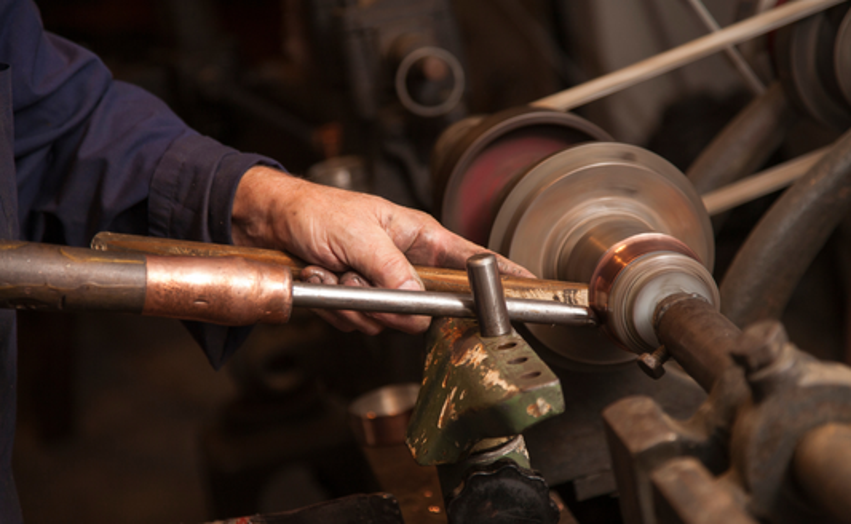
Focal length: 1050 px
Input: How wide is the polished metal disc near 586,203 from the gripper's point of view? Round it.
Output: 17 cm
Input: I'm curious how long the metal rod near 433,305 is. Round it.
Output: 19 cm
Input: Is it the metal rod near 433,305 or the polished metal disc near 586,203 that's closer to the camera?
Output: the metal rod
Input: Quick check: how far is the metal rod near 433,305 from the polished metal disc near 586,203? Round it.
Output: 19 cm
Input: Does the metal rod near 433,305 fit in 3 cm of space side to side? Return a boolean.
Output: true
